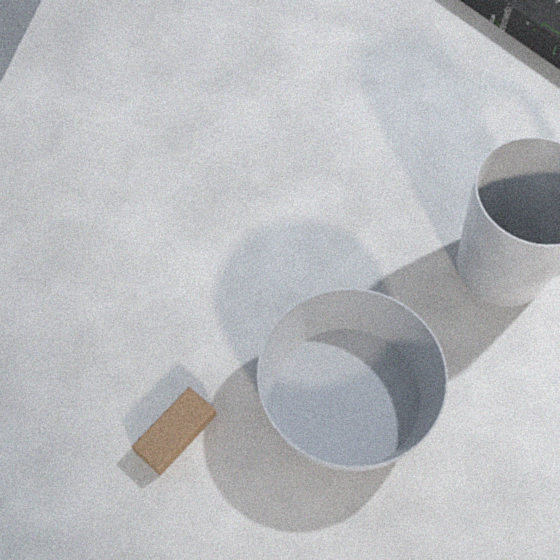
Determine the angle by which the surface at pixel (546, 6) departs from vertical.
90 deg

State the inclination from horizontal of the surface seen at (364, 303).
78 deg

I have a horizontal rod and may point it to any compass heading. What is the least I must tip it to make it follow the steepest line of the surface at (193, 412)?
0 deg

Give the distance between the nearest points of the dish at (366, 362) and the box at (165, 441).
0.033 meters

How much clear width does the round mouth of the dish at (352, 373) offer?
0.111 meters

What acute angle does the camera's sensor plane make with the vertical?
63 deg

